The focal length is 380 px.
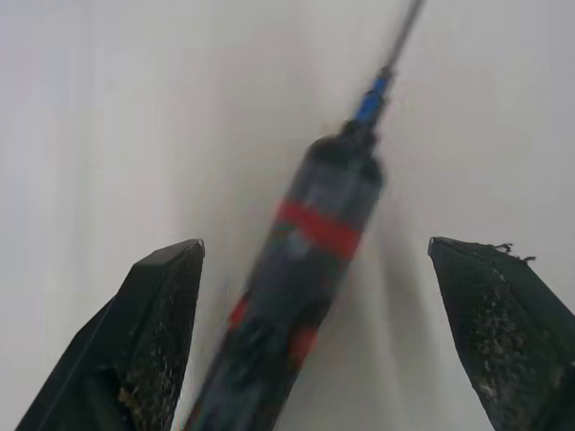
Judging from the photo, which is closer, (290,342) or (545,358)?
(545,358)

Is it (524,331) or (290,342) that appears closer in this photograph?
(524,331)

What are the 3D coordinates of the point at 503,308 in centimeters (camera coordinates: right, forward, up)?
(4.0, 6.9, -1.7)

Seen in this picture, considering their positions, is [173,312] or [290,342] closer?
[173,312]

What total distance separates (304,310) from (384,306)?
36mm

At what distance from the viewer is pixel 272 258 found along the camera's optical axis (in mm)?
134

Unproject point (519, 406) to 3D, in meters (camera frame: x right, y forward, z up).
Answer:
(0.040, 0.064, -0.033)

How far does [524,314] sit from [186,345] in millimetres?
69

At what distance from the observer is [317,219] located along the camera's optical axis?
131 mm

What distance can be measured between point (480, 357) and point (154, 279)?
6.7 centimetres

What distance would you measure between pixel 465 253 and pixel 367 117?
3.39 inches

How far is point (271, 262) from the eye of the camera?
133 millimetres

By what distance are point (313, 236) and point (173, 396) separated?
0.070 metres

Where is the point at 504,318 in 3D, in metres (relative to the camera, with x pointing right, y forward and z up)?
(0.040, 0.068, -0.019)

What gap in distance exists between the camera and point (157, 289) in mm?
70

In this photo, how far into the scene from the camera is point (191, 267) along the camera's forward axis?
0.093 meters

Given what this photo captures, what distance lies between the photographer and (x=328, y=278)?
0.131 m

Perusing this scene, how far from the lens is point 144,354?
0.062 metres

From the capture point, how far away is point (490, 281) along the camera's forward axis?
7.3 cm

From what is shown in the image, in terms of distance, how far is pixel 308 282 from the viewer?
0.129 meters
